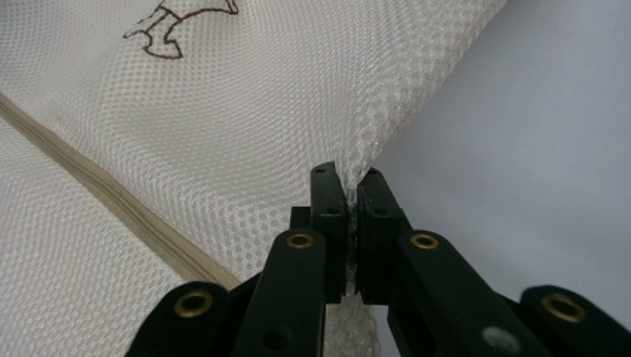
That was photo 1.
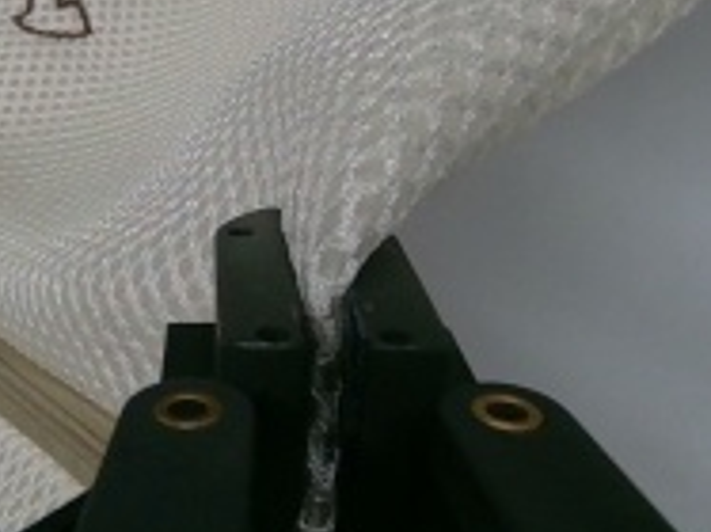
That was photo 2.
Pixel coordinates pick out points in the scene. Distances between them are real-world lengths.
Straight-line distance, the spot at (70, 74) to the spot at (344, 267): 16.0 cm.
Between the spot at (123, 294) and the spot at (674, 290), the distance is 12.2 cm.
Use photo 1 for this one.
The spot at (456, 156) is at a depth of 16.3 cm.
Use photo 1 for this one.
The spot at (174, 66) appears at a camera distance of 21.1 cm.
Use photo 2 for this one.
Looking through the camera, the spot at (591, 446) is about 7.2 cm away.
